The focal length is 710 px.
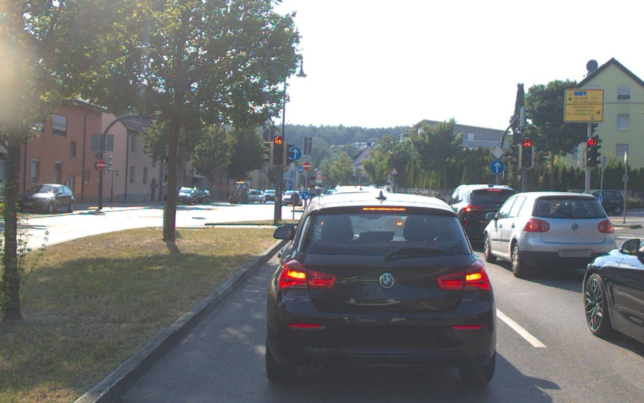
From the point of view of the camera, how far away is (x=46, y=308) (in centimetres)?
808

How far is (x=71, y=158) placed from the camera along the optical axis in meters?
51.1

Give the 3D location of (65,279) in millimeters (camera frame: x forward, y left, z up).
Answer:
(10547, 3748, -1080)

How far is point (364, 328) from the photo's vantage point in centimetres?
492

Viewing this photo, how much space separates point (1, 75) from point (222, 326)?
3.28m

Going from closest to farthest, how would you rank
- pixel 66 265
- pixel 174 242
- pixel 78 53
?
pixel 78 53, pixel 66 265, pixel 174 242

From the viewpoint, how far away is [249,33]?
15.5 meters

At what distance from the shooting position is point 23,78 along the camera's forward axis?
652cm

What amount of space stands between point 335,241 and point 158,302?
12.8 feet

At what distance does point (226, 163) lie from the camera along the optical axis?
79.7 m

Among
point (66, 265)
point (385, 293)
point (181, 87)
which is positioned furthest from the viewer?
point (181, 87)

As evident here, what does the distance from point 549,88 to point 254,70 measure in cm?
4213

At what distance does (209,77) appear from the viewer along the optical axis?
14821mm

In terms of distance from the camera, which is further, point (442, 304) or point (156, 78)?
point (156, 78)

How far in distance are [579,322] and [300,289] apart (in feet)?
14.6

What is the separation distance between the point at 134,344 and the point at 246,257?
7.70m

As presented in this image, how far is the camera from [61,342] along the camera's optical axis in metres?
6.33

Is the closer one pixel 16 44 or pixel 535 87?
pixel 16 44

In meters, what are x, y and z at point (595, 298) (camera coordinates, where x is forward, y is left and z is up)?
(7.62, -2.98, -1.01)

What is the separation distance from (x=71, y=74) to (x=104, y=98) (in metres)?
9.09

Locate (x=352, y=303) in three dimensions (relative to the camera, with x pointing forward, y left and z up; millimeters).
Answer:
(4819, -210, -659)

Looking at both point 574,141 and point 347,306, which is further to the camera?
point 574,141

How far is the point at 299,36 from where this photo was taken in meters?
17.0
